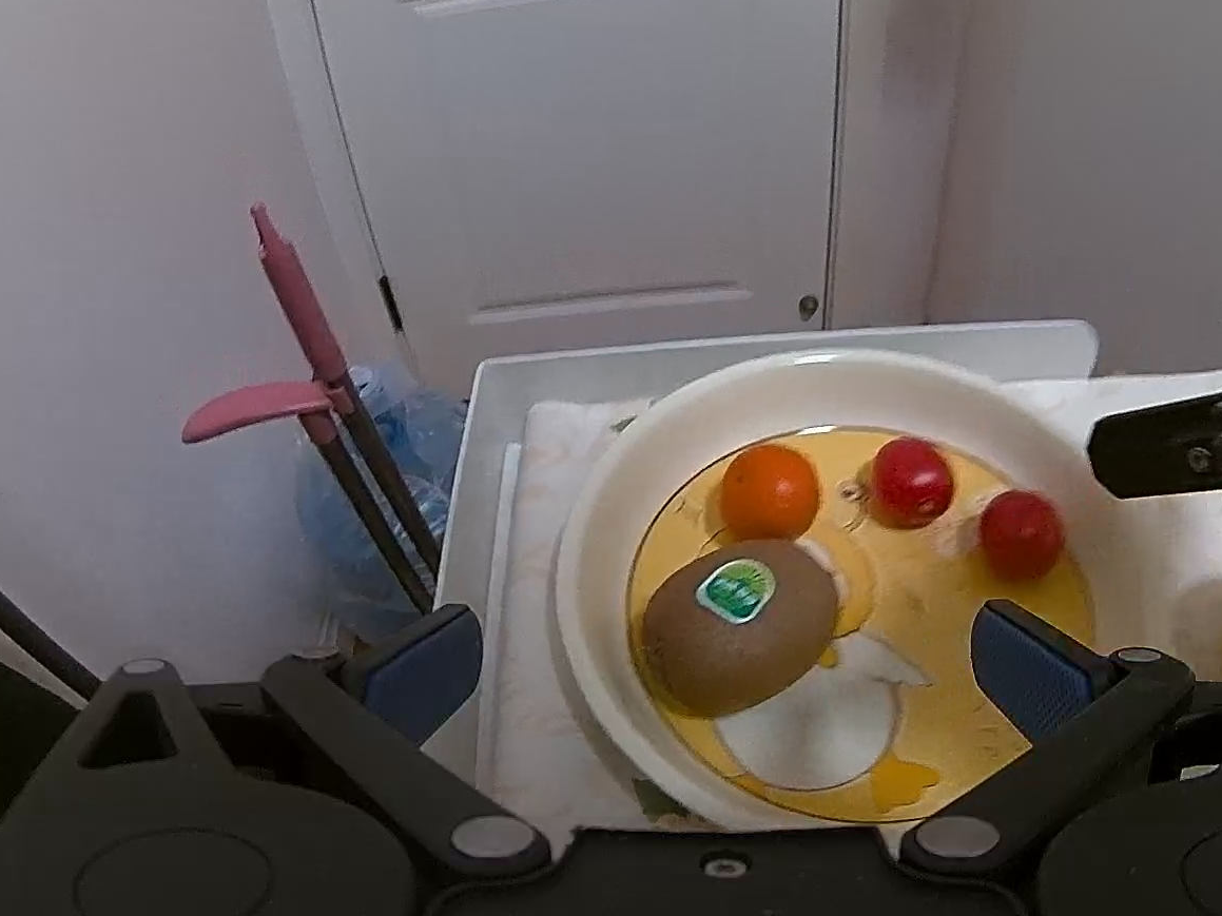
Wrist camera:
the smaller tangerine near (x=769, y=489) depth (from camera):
262 millimeters
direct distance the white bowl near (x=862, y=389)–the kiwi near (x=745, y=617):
128 millimeters
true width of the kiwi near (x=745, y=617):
64 millimeters
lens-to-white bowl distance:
313 millimeters
